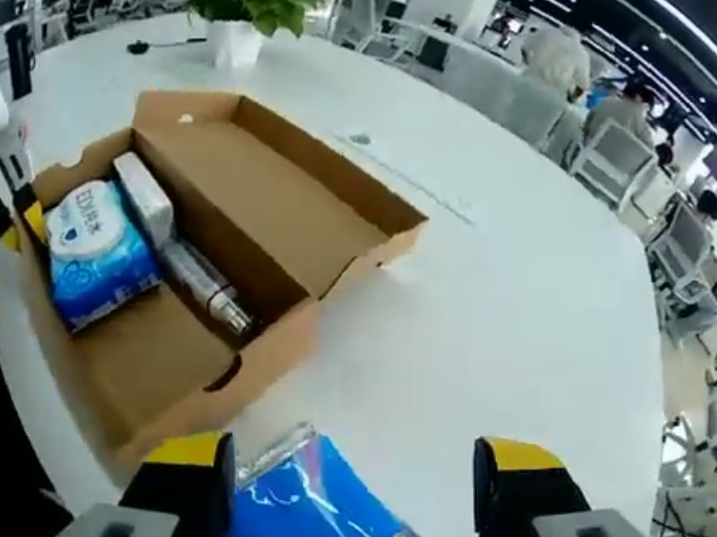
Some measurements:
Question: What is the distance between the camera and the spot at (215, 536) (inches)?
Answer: 2.4 in

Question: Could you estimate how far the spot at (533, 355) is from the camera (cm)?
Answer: 33.3 cm

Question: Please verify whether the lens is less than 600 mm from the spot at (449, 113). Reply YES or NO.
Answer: NO

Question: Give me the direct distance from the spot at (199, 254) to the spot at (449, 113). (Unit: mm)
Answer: 716 mm

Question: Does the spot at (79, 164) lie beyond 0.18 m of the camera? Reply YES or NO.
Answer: YES

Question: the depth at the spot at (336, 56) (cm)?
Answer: 89.8 cm

